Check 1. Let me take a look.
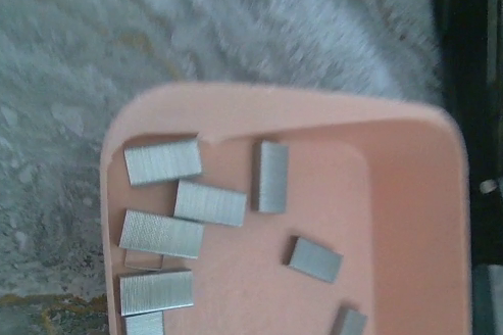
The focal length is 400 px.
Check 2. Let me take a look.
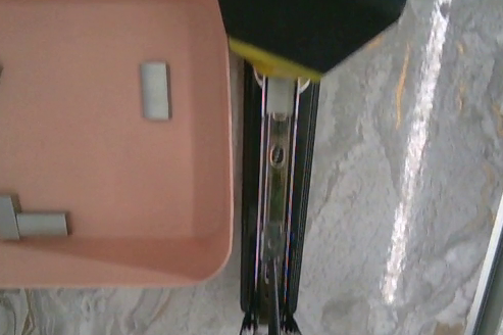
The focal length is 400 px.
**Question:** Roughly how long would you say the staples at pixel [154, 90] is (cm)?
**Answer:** Roughly 2.7 centimeters.

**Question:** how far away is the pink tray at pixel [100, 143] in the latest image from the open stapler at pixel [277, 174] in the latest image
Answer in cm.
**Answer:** Roughly 9.1 centimeters.

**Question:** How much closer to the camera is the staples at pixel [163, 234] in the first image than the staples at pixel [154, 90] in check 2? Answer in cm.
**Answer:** 5.9 centimeters.

